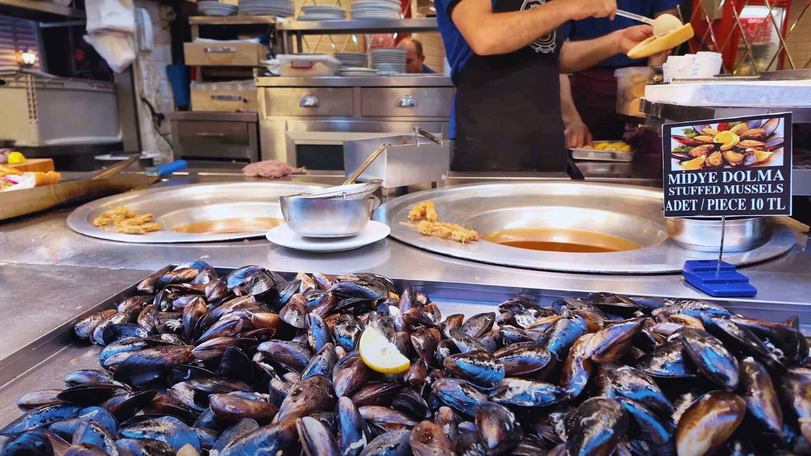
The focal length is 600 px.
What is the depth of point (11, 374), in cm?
58.1
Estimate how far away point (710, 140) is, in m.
0.728
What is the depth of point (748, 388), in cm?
48.5
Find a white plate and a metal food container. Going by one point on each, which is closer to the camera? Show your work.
White plate: at (328, 243), depth ≈ 84.7 cm
Metal food container: at (400, 160), depth ≈ 116.7 cm
Compare the depths: 84.7 < 116.7
Closer to the camera: white plate
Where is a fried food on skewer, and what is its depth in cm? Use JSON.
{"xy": [444, 230], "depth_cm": 91.2}
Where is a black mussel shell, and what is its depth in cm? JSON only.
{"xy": [527, 393], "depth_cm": 50.8}
